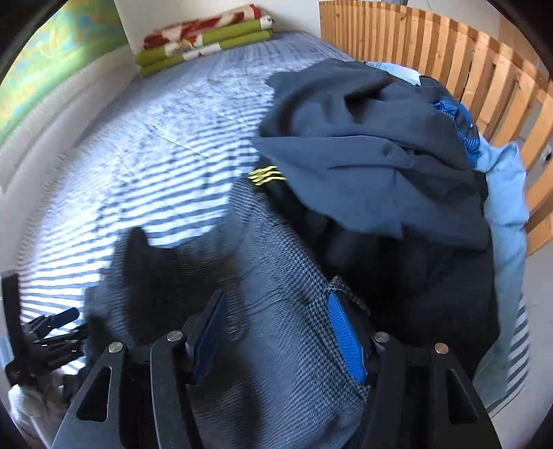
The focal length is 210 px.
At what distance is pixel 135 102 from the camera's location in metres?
0.59

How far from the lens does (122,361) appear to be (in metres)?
0.05

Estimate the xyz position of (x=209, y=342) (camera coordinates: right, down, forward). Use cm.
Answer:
(-2.8, 4.4, 7.7)

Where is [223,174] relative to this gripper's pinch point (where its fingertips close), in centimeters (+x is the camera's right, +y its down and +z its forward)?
(-7.8, -12.6, 16.8)

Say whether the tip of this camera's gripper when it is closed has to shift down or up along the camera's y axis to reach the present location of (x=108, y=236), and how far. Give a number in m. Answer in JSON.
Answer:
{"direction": "up", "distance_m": 0.036}

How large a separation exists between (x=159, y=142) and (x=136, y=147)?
7.8cm

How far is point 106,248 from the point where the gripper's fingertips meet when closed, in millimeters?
315

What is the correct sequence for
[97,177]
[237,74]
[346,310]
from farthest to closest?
[237,74]
[97,177]
[346,310]

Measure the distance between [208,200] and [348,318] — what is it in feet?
0.81

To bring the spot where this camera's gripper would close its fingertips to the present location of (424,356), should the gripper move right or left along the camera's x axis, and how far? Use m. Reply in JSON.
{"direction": "right", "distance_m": 0.055}

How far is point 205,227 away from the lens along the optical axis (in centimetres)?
26.0

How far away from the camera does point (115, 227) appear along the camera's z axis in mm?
285

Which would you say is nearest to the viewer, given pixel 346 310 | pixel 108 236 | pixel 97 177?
pixel 346 310

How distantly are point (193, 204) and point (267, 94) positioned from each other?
1.029ft

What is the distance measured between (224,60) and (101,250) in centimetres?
82.5

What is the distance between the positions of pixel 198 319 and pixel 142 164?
1.297ft

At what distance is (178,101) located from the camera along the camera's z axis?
46.4 cm

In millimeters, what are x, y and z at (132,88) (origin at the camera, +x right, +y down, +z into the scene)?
(-793, -814, 753)

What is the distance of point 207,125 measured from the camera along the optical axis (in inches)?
14.51

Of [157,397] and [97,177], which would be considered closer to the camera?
[157,397]

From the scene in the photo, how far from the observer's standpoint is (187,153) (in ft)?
1.10

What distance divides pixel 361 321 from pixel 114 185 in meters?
0.47

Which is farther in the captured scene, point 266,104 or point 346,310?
point 266,104

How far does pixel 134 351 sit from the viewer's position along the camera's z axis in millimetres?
60

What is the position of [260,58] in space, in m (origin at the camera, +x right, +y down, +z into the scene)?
(-0.058, -0.650, 0.575)

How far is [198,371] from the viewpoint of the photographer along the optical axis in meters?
0.06

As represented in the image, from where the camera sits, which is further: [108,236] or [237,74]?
[237,74]
